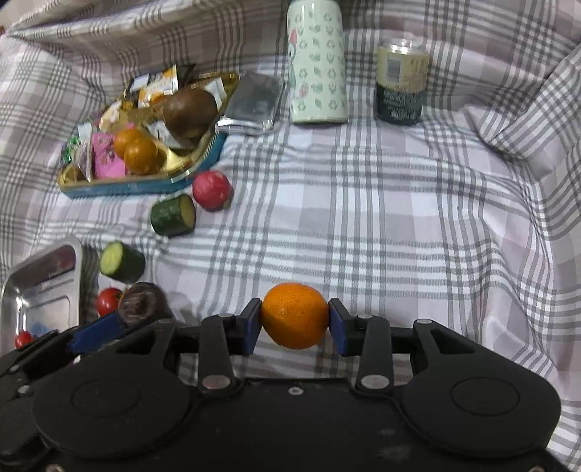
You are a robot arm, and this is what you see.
The point at <388, 46> to the point at <292, 25>, how far (m)? Format: JSON
Answer:
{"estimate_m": 0.107}
I need to know which of the point at <388, 46> and the point at <519, 207> is farther from the camera. Format: JSON
Answer:
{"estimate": "point at <388, 46>"}
Estimate depth: the point at <292, 25>. Use m. Format: JSON
Answer:
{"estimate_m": 0.228}
I wonder if the point at <131, 151> is further away from the camera than the point at <419, 332>. Format: JSON
Answer:
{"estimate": true}
Tell me how far into the scene the point at <445, 50> sits, measured from the camera. Use m. Format: JSON
Answer:
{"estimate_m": 0.205}
Along the viewing direction, how far away is the point at <191, 177> (m)? Format: JSON
Answer:
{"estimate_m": 0.251}
Distance from the point at <191, 177> to the point at <131, 151> (m)? Format: JSON
Answer:
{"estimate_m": 0.071}
